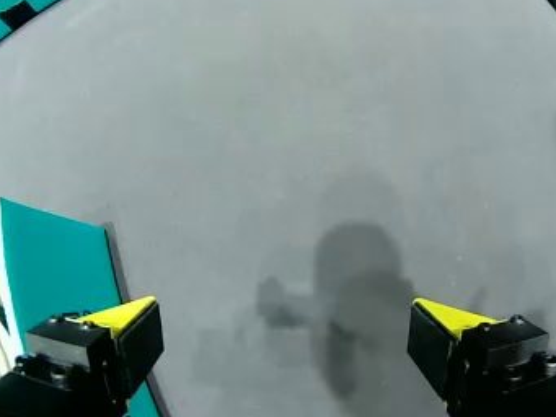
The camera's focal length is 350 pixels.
[INFO] camera depth of pixel 202,279: 29.6 cm.
[INFO] straight-line distance pixel 186,377 to pixel 202,279: 9.5 cm.
[INFO] estimated depth of pixel 344,144: 30.3 cm.
[INFO] nearer to lens (pixel 354,282 / pixel 139,158): Pixel 354,282.
[INFO] distance from camera to pixel 245,279: 29.2 cm.
[INFO] pixel 134,188 observed depth: 32.0 cm.
[INFO] true distance pixel 354,282 to pixel 134,188: 22.4 cm.
[INFO] viewer distance to pixel 186,377: 28.2 cm.
